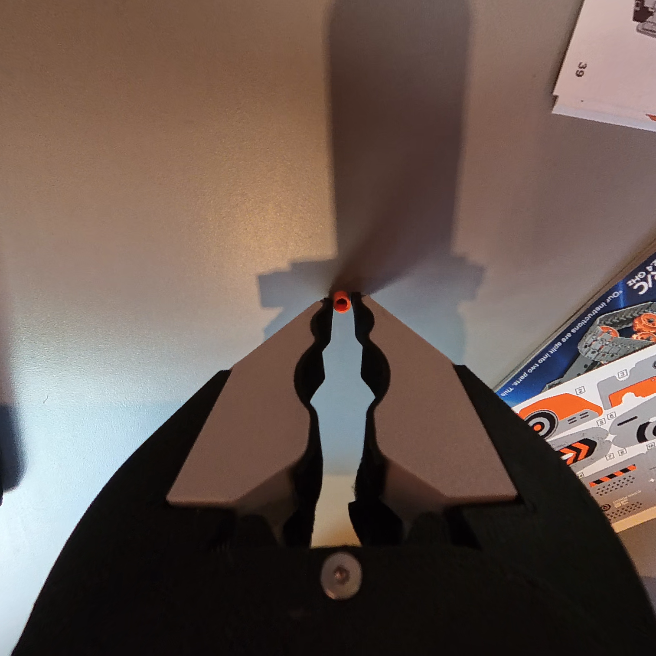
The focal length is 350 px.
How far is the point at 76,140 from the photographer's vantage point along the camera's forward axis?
0.131 meters

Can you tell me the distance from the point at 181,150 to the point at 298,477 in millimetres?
123

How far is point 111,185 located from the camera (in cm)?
13.7

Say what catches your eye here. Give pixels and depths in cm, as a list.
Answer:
- small orange peg [340, 301]: 15.1 cm
- sticker sheet [651, 425]: 18.1 cm

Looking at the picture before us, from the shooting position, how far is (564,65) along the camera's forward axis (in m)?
0.119

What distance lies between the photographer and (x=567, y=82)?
121 millimetres

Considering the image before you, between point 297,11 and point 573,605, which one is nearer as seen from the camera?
point 573,605

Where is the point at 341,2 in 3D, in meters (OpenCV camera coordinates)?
(0.005, -0.105, 0.115)

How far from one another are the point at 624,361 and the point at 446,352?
0.089 metres

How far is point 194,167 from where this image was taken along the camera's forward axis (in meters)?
0.135

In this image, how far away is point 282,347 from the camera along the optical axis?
10.5cm

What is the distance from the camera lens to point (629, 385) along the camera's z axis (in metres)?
0.170

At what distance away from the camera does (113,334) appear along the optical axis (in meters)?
0.162

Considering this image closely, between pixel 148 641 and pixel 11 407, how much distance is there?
0.603 ft

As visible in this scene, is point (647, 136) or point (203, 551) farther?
point (647, 136)

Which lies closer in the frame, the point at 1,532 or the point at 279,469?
the point at 279,469

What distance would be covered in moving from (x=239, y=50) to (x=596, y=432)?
0.241m

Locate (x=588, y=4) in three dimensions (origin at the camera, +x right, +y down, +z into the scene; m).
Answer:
(0.087, -0.108, 0.113)
